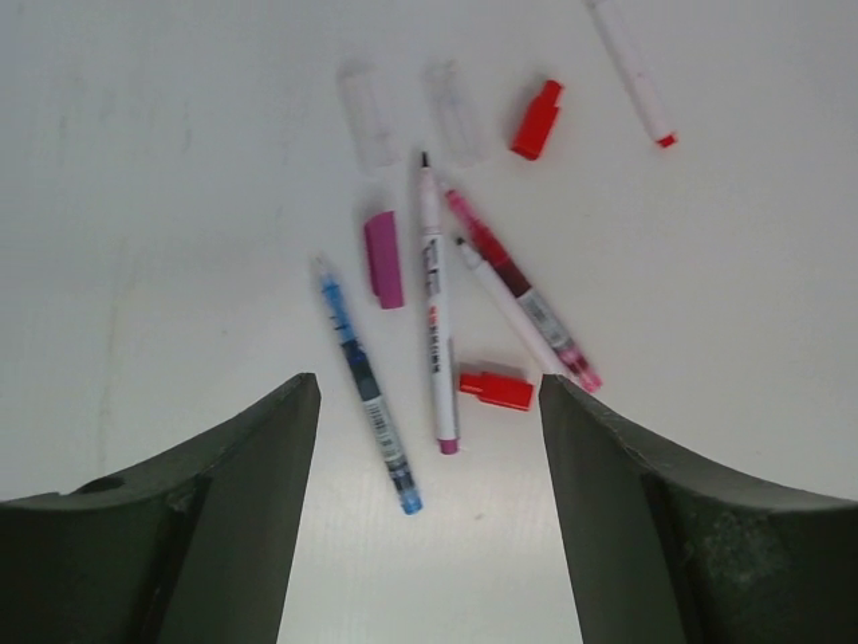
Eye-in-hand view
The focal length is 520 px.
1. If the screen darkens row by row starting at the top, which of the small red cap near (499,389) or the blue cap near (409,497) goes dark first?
The small red cap.
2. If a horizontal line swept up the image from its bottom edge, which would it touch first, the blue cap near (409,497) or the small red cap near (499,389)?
The blue cap.
